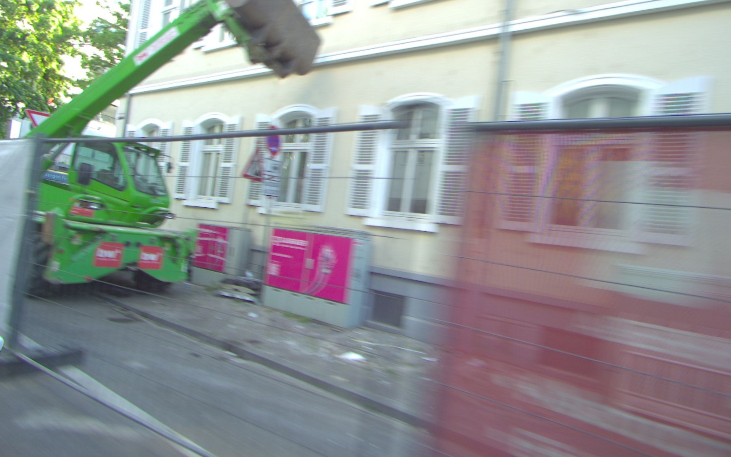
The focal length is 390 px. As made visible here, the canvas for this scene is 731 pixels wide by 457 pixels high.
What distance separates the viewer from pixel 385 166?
731cm

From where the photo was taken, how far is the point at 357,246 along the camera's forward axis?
6645 mm

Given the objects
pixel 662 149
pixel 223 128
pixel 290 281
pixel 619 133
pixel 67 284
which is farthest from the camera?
pixel 223 128

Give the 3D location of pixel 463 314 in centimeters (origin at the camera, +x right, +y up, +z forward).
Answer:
(153, -130, 608)

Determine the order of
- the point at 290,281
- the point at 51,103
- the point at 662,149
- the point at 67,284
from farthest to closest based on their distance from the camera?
the point at 51,103 → the point at 290,281 → the point at 67,284 → the point at 662,149

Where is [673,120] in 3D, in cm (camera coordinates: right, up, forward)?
(89, 30, 113)

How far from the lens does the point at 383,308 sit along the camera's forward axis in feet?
23.5

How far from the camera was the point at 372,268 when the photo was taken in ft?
22.9

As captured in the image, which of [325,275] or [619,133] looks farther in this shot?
[325,275]

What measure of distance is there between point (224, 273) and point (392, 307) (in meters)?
3.94

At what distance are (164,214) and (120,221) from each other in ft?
2.71

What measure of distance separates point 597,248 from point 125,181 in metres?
8.33

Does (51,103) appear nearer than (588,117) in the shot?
No

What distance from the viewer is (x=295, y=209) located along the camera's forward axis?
8.53m

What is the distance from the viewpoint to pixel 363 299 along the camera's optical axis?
6.89 m

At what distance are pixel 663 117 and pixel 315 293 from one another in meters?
6.23

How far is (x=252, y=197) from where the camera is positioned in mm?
8931

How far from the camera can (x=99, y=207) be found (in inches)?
271

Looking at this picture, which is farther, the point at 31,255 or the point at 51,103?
the point at 51,103

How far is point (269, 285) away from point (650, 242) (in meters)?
7.04

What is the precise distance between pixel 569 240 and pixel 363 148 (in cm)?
624

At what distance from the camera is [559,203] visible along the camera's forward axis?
1.44 m

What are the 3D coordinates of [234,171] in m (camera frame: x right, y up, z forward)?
(-3.07, 1.28, 9.37)
